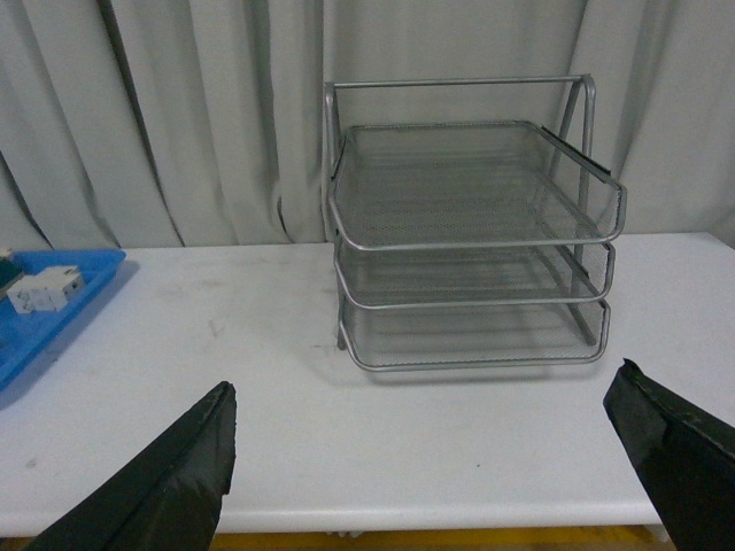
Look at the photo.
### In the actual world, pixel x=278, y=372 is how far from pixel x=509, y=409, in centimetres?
Somewhere around 24.1 centimetres.

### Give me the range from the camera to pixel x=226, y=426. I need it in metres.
Roughly 0.093 metres.

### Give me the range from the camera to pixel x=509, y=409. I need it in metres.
The depth is 0.439 metres.

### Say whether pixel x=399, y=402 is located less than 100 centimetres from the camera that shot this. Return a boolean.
True

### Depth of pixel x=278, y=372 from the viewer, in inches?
Pixel x=278, y=372 sits about 19.5 inches away.

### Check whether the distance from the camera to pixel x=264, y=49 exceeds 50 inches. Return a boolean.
False

